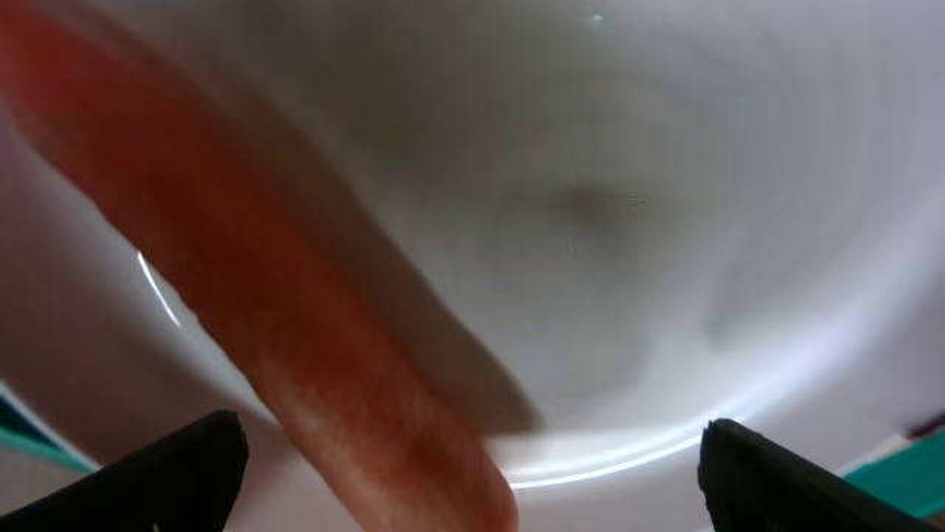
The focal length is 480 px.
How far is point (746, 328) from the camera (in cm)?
11.0
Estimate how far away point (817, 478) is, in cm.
6.8
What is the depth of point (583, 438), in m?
0.12
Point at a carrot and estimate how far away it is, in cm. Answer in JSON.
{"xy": [123, 126], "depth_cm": 6.9}
